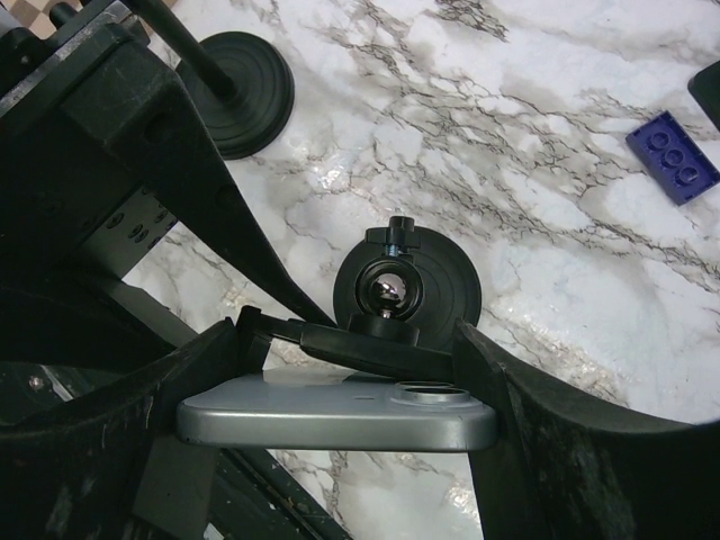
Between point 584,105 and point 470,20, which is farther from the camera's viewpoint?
point 470,20

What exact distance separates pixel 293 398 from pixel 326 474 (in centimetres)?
27.5

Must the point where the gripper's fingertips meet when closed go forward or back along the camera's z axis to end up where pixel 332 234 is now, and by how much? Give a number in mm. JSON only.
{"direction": "forward", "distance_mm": 213}

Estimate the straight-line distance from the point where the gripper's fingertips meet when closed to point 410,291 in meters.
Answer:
0.035

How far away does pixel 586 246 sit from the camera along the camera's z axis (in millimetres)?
330

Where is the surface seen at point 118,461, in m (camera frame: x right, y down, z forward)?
(-0.043, 0.033, 0.077)

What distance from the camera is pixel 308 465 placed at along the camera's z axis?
346 millimetres

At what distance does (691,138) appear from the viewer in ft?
1.026

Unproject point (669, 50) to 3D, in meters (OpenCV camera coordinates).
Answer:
(0.236, -0.171, 0.335)

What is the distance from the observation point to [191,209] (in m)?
0.119

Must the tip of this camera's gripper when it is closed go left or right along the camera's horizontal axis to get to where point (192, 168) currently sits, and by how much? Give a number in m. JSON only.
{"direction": "left", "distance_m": 0.037}

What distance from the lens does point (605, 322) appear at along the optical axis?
12.69 inches

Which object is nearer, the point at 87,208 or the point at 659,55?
the point at 87,208

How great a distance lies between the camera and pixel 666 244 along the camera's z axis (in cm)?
32.1

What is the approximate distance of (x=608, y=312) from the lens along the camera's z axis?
1.059ft

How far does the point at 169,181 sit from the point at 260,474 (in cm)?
30.9

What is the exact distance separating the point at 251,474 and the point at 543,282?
0.275 meters

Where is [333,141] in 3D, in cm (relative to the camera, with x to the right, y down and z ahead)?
(-2.5, -11.0, 37.1)

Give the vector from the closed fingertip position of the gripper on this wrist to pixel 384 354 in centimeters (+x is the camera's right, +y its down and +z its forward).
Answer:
(1.3, 0.9, 0.4)

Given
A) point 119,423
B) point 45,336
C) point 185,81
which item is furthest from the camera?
point 185,81

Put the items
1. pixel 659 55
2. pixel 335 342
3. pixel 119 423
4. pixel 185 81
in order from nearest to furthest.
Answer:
pixel 119 423
pixel 335 342
pixel 659 55
pixel 185 81

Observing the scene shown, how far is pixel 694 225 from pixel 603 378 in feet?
0.428

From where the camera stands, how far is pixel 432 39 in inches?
14.41

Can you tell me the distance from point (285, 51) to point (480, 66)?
170 millimetres

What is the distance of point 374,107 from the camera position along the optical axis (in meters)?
0.368

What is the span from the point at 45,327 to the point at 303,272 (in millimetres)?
260

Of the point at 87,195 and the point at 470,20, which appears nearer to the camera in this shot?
the point at 87,195
